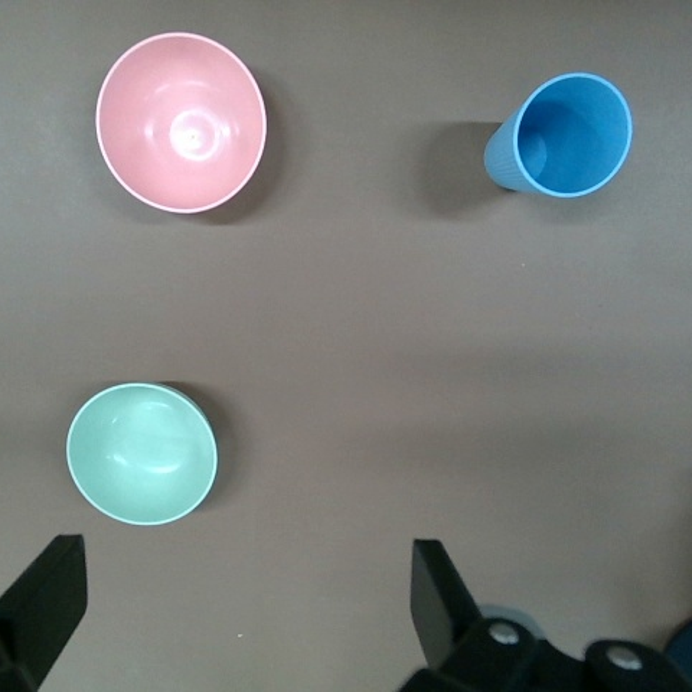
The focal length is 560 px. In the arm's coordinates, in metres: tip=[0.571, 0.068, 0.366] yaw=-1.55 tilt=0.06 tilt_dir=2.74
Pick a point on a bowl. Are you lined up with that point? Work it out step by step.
Bowl: pixel (179, 118)
Going straight down, the gripper lands at: (285, 343)
Offset right in the picture ~ -0.087 m
Offset up in the picture ~ 0.200 m
Picture right, in the arm's axes = (cos(yaw), sin(yaw)) = (cos(-1.55), sin(-1.55)) = (0.021, -1.000)
Picture up, in the arm's axes = (-sin(yaw), cos(yaw)) = (1.000, 0.021)
Move = offset right * picture right + offset up * picture up = -0.087 * (0.021, -1.000) + 0.200 * (1.000, 0.021) = (0.198, 0.091) m
New position = tip + move = (0.571, 0.068) + (0.198, 0.091) = (0.769, 0.159) m
Distance to move = sqrt(0.198**2 + 0.091**2) = 0.218 m
Lined up (within 0.02 m)? 0.218 >= 0.02, so no
